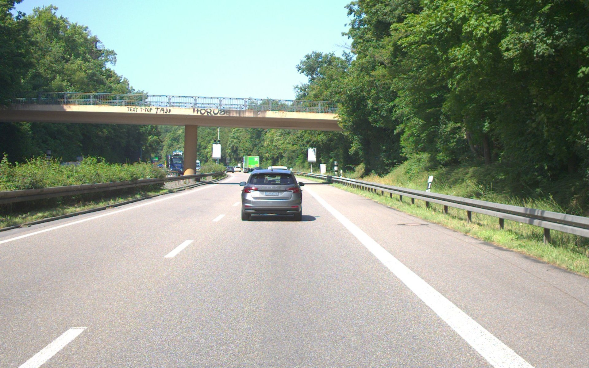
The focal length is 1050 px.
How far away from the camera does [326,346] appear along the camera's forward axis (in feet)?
29.9

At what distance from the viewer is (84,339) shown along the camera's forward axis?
9.30 m

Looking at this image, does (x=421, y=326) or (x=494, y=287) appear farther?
(x=494, y=287)

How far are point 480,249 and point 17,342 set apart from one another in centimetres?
1213

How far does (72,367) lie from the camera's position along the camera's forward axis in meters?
8.00

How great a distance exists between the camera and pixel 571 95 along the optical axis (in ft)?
94.2

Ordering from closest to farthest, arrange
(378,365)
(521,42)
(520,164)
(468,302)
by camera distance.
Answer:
1. (378,365)
2. (468,302)
3. (521,42)
4. (520,164)

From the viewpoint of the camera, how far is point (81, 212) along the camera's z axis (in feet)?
106

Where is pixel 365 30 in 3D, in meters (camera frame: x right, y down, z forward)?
(5.36, -10.91, 76.88)

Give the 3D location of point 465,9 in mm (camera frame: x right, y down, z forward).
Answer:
(4157, -4071, 25298)

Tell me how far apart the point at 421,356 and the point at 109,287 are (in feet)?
18.4

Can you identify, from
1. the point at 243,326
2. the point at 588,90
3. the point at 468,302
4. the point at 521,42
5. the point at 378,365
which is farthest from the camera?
the point at 588,90

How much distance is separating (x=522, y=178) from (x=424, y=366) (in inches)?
1075

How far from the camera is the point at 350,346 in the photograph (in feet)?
29.9

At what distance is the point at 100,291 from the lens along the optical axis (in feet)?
42.1

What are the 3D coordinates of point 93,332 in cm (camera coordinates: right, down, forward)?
(-183, 139, 963)

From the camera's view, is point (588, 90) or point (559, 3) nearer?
point (559, 3)

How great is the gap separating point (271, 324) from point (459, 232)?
50.5ft

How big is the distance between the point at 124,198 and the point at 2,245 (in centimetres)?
2257

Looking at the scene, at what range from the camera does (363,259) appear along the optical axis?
17.7 metres

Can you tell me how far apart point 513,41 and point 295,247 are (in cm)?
913

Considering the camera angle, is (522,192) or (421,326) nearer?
(421,326)

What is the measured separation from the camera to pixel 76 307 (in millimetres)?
11398
